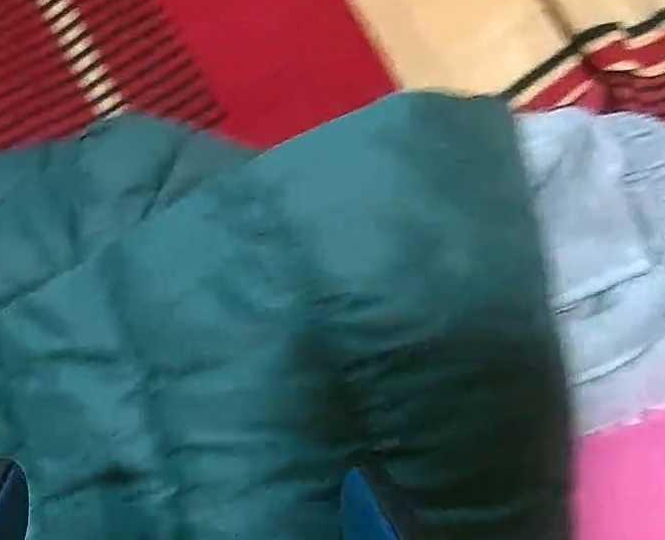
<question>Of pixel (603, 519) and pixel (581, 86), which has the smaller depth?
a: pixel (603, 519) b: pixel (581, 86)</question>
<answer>a</answer>
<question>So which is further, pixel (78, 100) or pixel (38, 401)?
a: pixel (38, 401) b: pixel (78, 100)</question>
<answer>b</answer>
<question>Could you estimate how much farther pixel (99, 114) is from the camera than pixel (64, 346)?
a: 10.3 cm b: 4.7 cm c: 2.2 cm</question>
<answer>a</answer>
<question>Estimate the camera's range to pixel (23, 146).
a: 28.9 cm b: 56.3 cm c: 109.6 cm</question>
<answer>a</answer>
